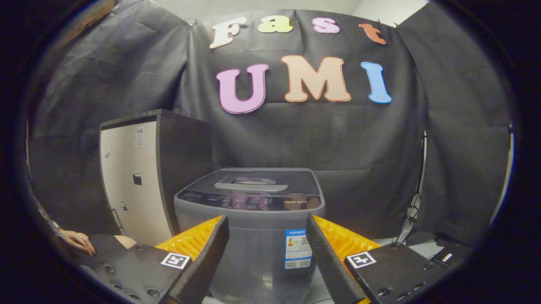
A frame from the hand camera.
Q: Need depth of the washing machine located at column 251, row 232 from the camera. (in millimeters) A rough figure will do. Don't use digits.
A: three hundred thirteen millimetres
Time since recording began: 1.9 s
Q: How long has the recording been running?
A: The recording has been running for 1.9 seconds.
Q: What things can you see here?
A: I can see a top-loading washer, a cabinet, colourful letters, black fabric, two gripper jaws and a person's hand.
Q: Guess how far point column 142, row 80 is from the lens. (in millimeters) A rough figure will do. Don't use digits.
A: five hundred ninety-seven millimetres
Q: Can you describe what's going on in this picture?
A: A wide, round view shows a dark grey top-loading washing machine standing in front of black fabric, with a cabinet to its left. Colourful letters spelling "Fast UMI" hang on the fabric above. Two gripper jaws with yellow-orange parts reach in from the bottom, and a person's hand is visible at the lower left.
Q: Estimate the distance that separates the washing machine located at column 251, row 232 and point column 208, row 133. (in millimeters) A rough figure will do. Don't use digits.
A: four hundred fourteen millimetres
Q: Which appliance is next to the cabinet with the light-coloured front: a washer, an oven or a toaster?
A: Washer
